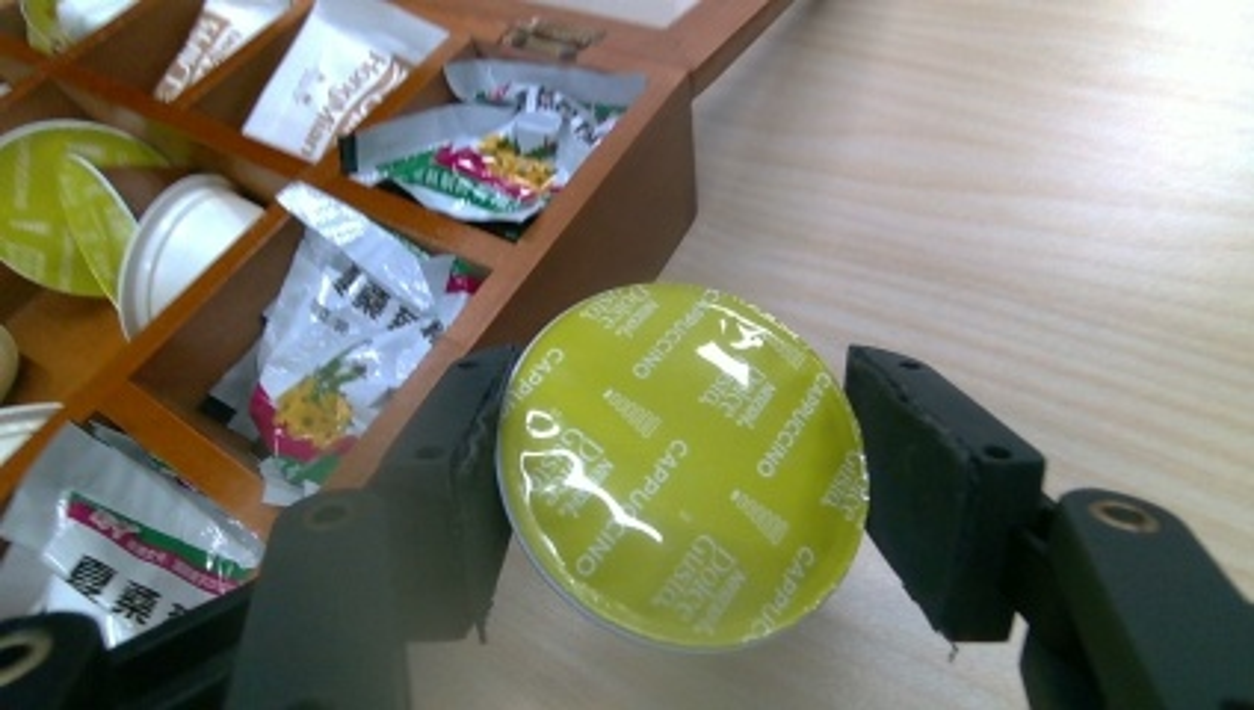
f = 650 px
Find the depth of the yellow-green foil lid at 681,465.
roughly 0.083 m
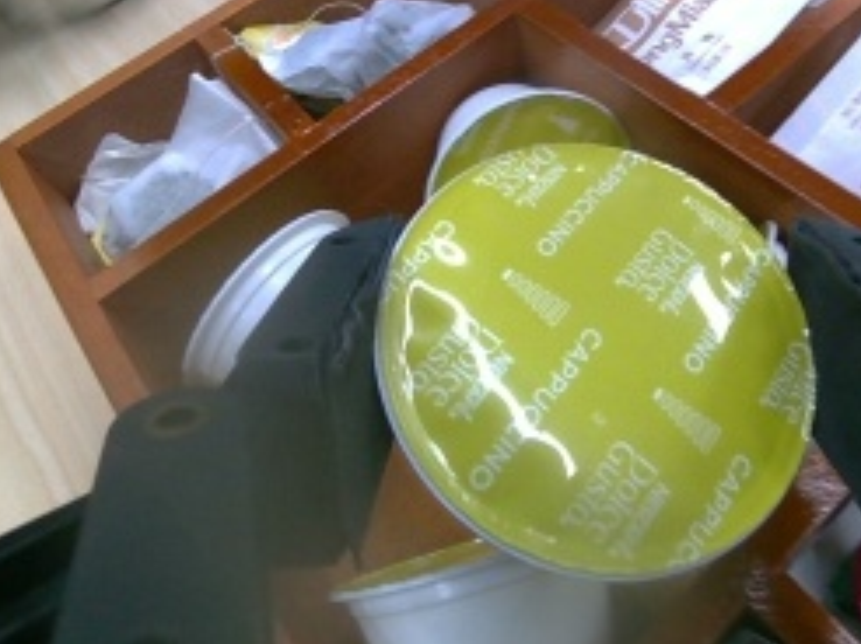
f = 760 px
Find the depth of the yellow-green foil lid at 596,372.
roughly 0.083 m
